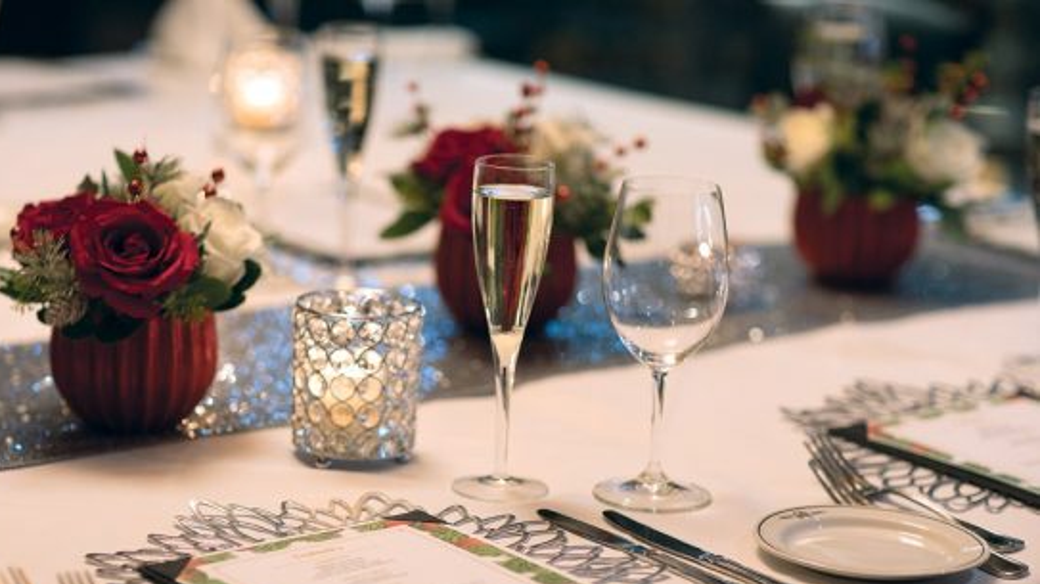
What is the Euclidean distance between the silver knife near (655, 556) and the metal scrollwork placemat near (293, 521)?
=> 0.24 m
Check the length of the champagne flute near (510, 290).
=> 0.22 m
